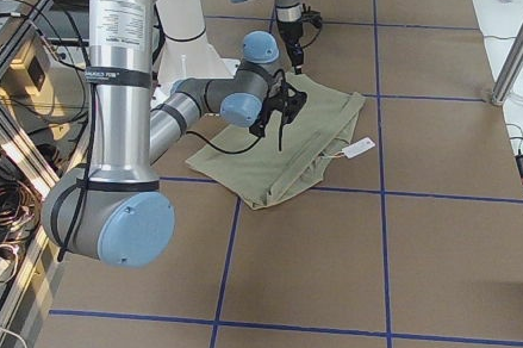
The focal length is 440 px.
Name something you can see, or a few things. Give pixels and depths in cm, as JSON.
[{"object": "white paper hang tag", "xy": [359, 147], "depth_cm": 133.0}]
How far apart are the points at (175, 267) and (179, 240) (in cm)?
7.9
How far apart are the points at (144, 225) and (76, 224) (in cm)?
9.7
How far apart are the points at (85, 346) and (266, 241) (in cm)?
47.8
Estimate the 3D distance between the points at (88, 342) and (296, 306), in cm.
47.5
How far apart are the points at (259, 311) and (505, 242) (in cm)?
66.0
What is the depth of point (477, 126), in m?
1.386
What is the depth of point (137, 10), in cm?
60.6
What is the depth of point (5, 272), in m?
1.857
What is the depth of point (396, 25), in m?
1.696
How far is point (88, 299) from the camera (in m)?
1.051
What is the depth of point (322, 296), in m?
1.057
